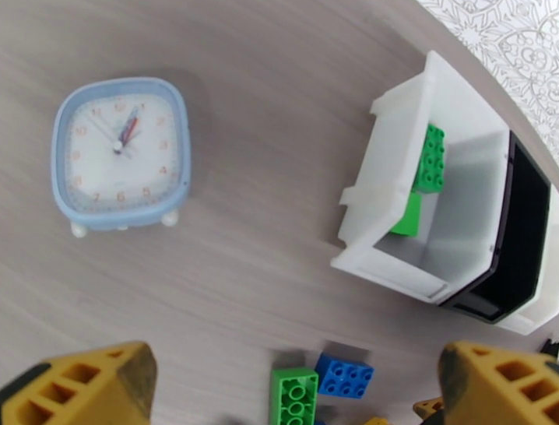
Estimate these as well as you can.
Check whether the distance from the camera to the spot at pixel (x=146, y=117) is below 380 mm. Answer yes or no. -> yes
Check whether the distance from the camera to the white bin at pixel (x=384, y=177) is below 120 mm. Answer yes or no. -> no
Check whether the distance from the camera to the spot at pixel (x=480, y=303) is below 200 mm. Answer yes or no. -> no
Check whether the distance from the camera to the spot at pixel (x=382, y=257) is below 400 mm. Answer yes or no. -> yes
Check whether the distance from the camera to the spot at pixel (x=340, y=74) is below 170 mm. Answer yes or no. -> no
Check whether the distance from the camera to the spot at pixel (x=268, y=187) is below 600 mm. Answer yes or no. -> yes
